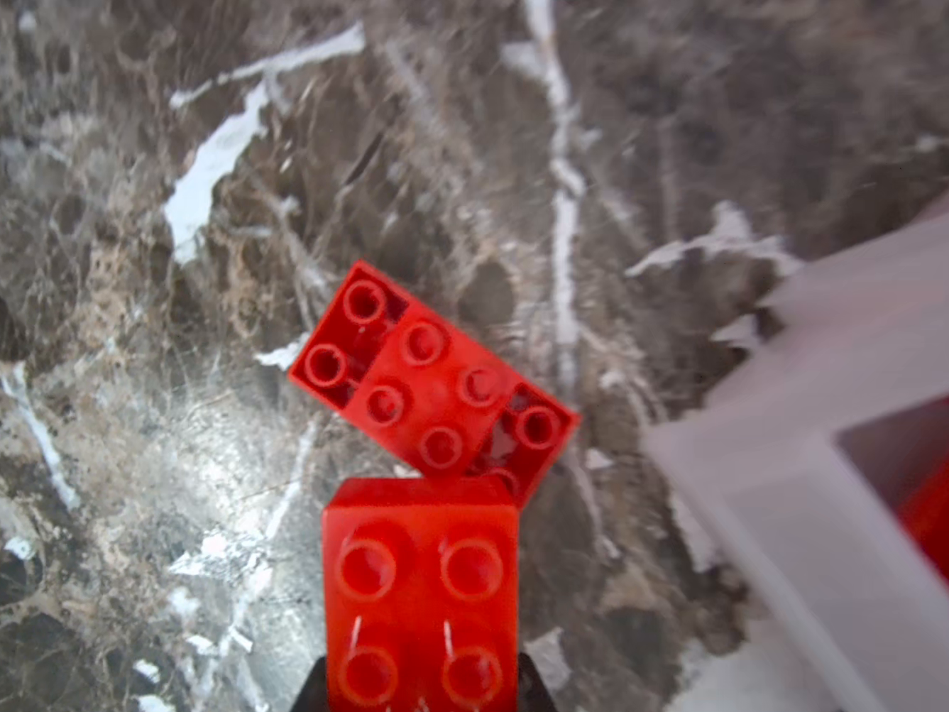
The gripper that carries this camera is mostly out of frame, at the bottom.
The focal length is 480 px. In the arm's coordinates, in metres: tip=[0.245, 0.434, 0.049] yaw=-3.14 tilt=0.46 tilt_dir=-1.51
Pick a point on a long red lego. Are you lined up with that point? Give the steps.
Long red lego: at (421, 634)
Where the gripper would land: (417, 683)
Gap right in the image ≈ 0.001 m
Gap up in the image ≈ 0.018 m
Image right, in the arm's axes = (cos(yaw), sin(yaw)) = (cos(-3.14), sin(-3.14)) = (-1.000, -0.002)
Image up, in the arm's axes = (-sin(yaw), cos(yaw)) = (0.002, -1.000)
Move = gap right × image right + gap up × image up = 0.001 × (-1.000, -0.002) + 0.018 × (0.002, -1.000) = (-0.001, -0.018) m
Target = tip + move = (0.245, 0.434) + (-0.001, -0.018) = (0.244, 0.416) m
Length of the move = √((-0.001)² + (-0.018)²) = 0.018 m
Lined up (within 0.02 m)? 0.018 < 0.02, so yes
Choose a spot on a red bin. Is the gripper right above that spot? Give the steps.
Red bin: at (771, 455)
Where the gripper would land: (417, 683)
Gap right in the image ≈ 0.064 m
Gap up in the image ≈ 0.043 m
Image right, in the arm's axes = (cos(yaw), sin(yaw)) = (cos(-3.14), sin(-3.14)) = (-1.000, -0.002)
Image up, in the arm's axes = (-sin(yaw), cos(yaw)) = (0.002, -1.000)
Move = gap right × image right + gap up × image up = 0.064 × (-1.000, -0.002) + 0.043 × (0.002, -1.000) = (-0.064, -0.043) m
Target = tip + move = (0.245, 0.434) + (-0.064, -0.043) = (0.181, 0.391) m
Length of the move = √((-0.064)² + (-0.043)²) = 0.077 m
Lined up (within 0.02 m)? 0.077 ≥ 0.02, so no
